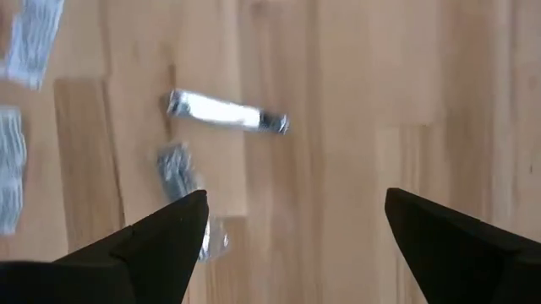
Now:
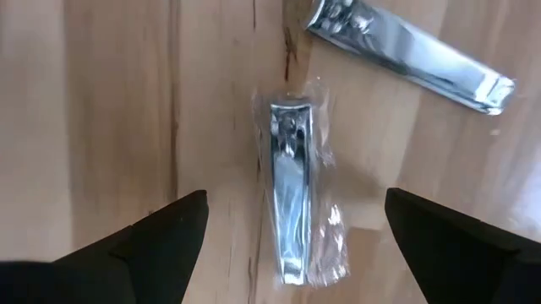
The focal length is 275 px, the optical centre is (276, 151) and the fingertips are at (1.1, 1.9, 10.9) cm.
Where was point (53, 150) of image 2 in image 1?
[56, 200]
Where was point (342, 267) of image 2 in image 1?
[227, 243]
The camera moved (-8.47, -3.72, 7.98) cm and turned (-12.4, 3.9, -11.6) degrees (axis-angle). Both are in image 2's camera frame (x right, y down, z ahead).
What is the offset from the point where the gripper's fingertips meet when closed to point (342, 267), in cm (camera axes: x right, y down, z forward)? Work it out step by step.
In image 1: (227, 243)
Lens distortion: small
Without the rotation = (227, 243) rotated by (12.4, -3.9, 11.6) degrees = (199, 169)
Shift in x = 199 - 342 = -143 px
Pixels from centre = 199 - 276 = -77 px
Depth = (focal length * move right - pixels from centre * move ahead) / shift = (275 * (-8.47) - (-77) * 7.98) / (-143) = (-2329.25 - (-614.46)) / (-143) = -1714.79 / (-143) = 12.0 cm
Right of the camera = (x - centre x) * depth / focal length = (342 - 276) * 12.0 / 275 = 2.9 cm
Down from the camera = (y - centre y) * depth / focal length = (267 - 151) * 12.0 / 275 = 5.1 cm
From the fingertips = (right, down, depth) - fingertips = (2.9, 5.1, 12.0) - (1.1, 1.9, 10.9) = (1.8, 3.2, 1.1) cm
If I closed now, would that point be between the fingertips? no
